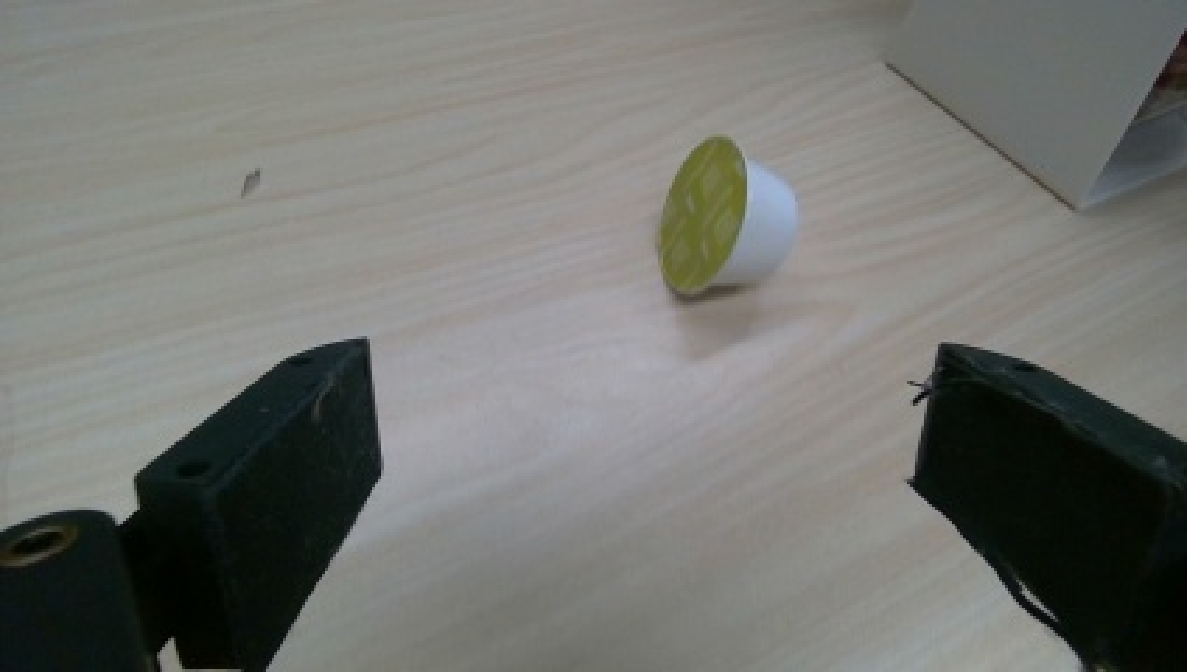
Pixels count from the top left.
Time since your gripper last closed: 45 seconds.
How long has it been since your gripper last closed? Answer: It has been 45 seconds since my gripper last closed.
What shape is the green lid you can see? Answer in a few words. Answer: Round and flat, like a disc.
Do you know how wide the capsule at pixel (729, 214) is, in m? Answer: about 0.046m
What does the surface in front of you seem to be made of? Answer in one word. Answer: Wood
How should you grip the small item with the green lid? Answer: Gently, by its sides, without crushing it.
